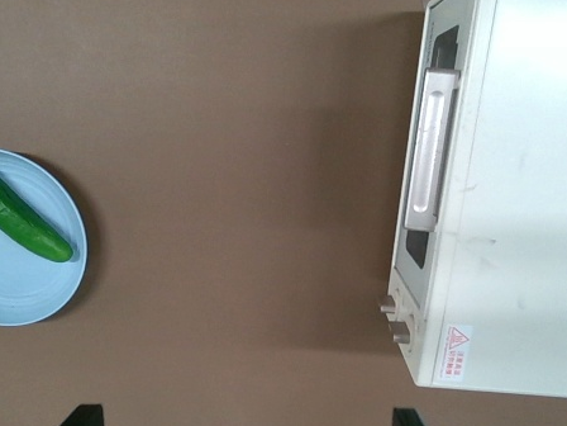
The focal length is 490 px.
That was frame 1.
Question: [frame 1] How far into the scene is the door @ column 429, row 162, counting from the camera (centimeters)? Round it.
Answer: 41 centimeters.

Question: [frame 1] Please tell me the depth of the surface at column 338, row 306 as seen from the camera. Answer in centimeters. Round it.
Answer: 64 centimeters.

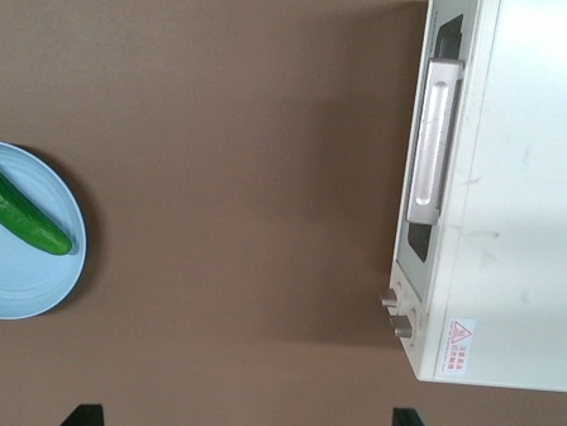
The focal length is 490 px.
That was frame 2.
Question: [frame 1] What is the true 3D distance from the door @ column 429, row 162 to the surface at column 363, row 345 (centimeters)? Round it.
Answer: 32 centimeters.

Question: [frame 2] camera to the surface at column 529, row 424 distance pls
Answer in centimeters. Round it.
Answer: 67 centimeters.

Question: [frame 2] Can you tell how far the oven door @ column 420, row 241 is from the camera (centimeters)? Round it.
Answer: 47 centimeters.

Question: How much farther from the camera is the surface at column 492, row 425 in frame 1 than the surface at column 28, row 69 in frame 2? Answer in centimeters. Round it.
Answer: 10 centimeters.

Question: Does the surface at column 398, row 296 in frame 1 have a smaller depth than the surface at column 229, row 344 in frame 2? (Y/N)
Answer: Y.

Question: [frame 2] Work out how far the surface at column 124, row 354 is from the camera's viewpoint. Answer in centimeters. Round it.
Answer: 65 centimeters.

